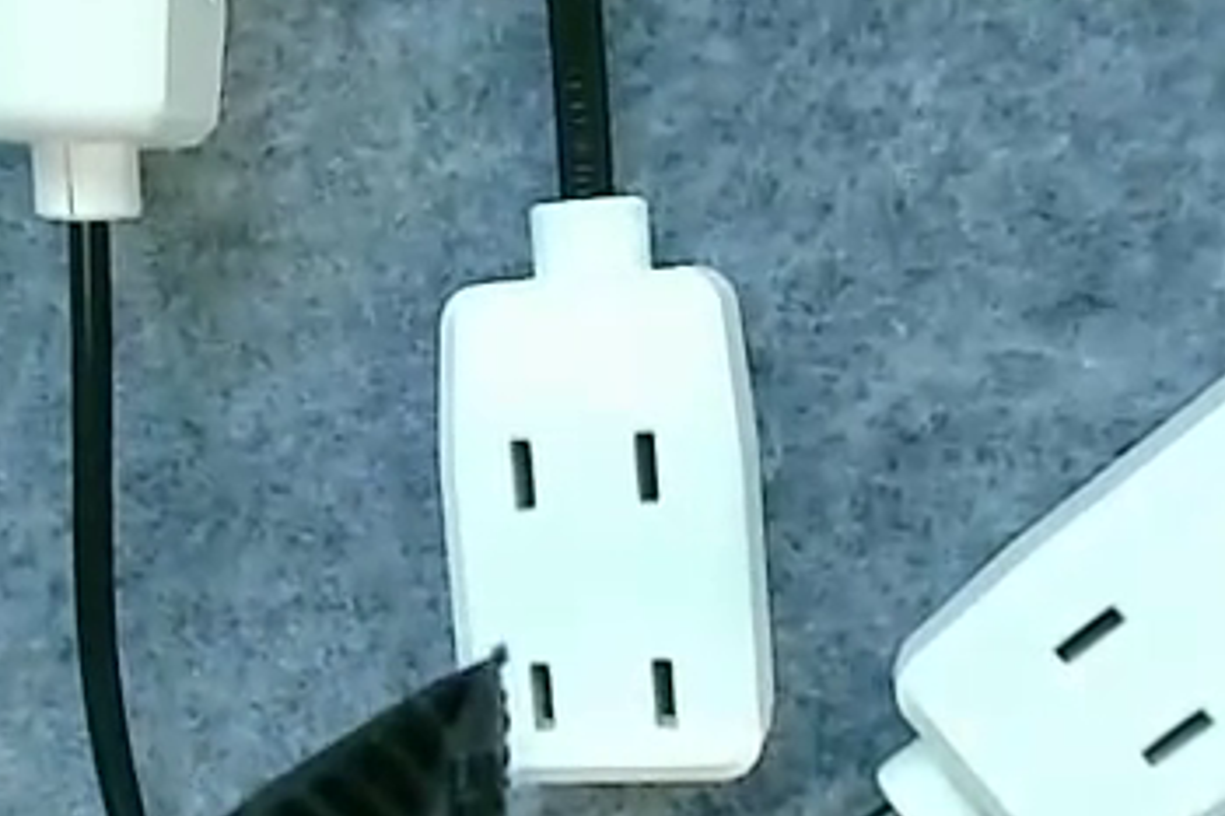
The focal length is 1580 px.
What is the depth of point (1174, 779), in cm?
15.3
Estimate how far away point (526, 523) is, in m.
0.16
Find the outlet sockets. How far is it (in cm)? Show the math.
Position in the image: (607, 572)
Opposite edges: (580, 203), (620, 783)
Size in the image = √((620 - 580)² + (783 - 203)²) = 581 px
True size ≈ 6.1 cm
Distance = focal length · true size / size in the image = 1580 · 6.1 / 581 = 16.6 cm
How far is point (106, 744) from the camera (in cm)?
19.0
